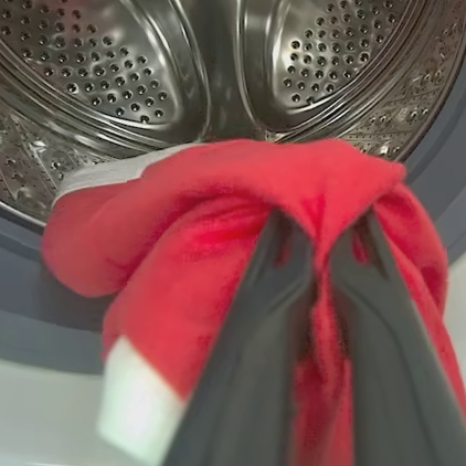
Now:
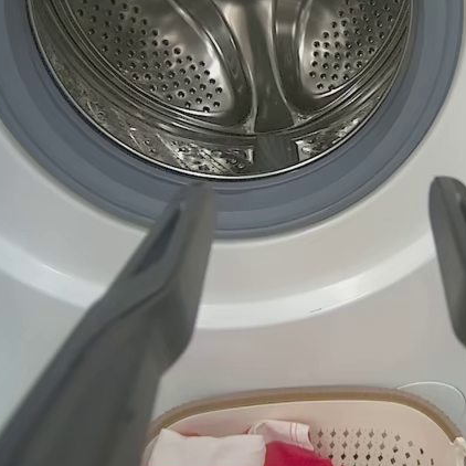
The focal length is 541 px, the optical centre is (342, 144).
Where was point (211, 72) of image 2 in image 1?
[153, 71]
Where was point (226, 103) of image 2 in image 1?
[172, 112]
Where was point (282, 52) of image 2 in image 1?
[250, 52]
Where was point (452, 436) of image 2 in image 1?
out of view
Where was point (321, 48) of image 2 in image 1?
[302, 49]
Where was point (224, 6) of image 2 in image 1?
out of view
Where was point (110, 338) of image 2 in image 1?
on the gripper
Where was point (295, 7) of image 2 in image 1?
out of view
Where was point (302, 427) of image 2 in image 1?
out of view
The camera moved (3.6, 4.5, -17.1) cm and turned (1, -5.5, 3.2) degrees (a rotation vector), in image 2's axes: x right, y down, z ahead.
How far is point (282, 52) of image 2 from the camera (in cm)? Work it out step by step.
Same point in image 1: (250, 52)
Lens distortion: small
With the camera's turn undone = (250, 52) rotated by (-1, 5.5, -3.2) degrees = (298, 66)
Shift in x = 298 - 282 = 16 px
Pixels from centre = 298 - 342 = -44 px
Depth = (focal length · move right - pixels from centre · move ahead) / shift = (541 · 3.6 - (-44) · (-17.1)) / 16 = (1947.6 - 752.4) / 16 = 1195.2 / 16 = 74.7 cm
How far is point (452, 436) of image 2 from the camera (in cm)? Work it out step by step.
Same point in image 1: out of view, so can't triangulate
Depth by eye ≈ 48.0 cm
